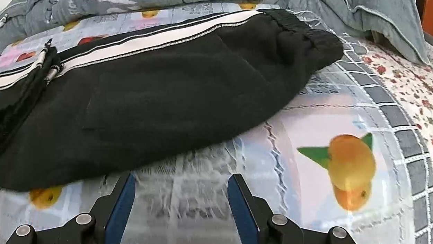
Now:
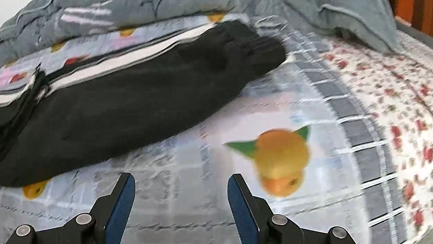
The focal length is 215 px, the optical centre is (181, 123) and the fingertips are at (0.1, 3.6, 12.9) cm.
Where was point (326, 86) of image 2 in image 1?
[375, 91]
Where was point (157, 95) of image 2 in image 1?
[196, 85]
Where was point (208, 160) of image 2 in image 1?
[281, 169]
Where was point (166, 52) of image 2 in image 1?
[205, 36]
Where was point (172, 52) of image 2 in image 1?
[212, 36]
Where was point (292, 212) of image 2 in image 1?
[358, 227]
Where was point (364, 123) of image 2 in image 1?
[413, 133]
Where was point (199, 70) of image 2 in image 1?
[249, 61]
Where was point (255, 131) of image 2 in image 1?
[324, 135]
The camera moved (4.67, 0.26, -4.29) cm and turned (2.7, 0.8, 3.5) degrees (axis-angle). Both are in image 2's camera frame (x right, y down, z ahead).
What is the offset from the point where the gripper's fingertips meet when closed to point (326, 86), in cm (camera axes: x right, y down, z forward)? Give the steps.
In image 1: (375, 91)
Lens distortion: too large to triangulate
Depth by eye: about 23.0 cm
Right of the camera: about 18.9 cm
Down from the camera: about -4.8 cm
Offset = (right, down, depth) - fingertips = (18.9, -4.8, 23.0) - (0.1, 3.6, 12.9) = (18.8, -8.4, 10.1) cm
If I closed now, would that point be between the fingertips? no
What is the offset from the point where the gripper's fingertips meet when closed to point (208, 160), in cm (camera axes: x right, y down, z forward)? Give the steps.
In image 1: (281, 169)
Lens distortion: too large to triangulate
Depth by eye: about 18.1 cm
Right of the camera = (x - centre x) * depth / focal length = (208 - 181) * 18.1 / 215 = 2.3 cm
Down from the camera = (y - centre y) * depth / focal length = (160 - 123) * 18.1 / 215 = 3.1 cm
Offset = (right, down, depth) - fingertips = (2.3, 3.1, 18.1) - (0.1, 3.6, 12.9) = (2.2, -0.5, 5.2) cm
If I closed now, would that point be between the fingertips? no
